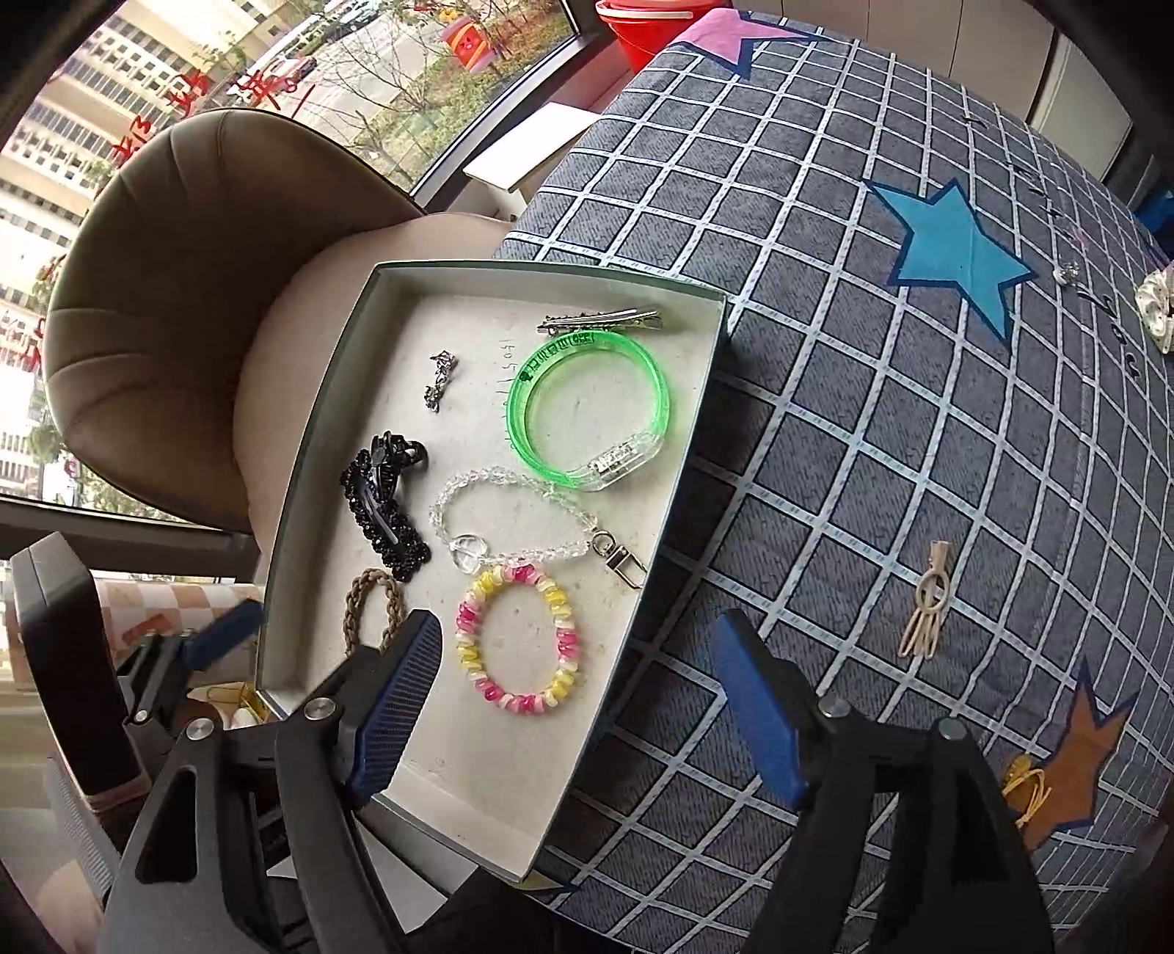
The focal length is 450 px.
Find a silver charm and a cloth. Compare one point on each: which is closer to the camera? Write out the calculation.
Silver charm: at (446, 362), depth ≈ 23.9 cm
Cloth: at (874, 422), depth ≈ 17.7 cm
Compare the depths: 17.7 < 23.9
Closer: cloth
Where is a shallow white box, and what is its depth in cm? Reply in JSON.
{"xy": [483, 776], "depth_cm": 20.9}
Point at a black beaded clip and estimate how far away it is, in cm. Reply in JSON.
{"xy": [373, 475], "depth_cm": 23.4}
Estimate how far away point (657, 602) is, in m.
0.199
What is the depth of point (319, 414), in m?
0.237
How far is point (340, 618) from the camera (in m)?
0.249
